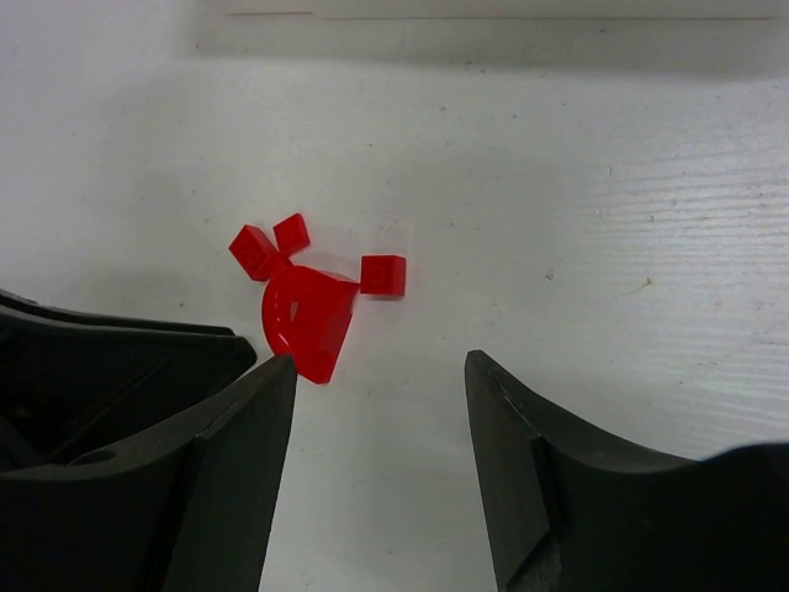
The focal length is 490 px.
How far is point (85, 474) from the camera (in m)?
0.06
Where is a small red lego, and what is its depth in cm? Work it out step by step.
Pixel: (382, 270)
Endpoints: (362, 274), (405, 276)
Size in pixels = sqrt((405 - 362)^2 + (276 - 274)^2) = 43 px
True size: about 1.9 cm
Depth = focal length * true size / size in pixels = 490 * 1.9 / 43 = 21.7 cm
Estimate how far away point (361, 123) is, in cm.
22.1
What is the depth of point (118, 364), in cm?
17.6
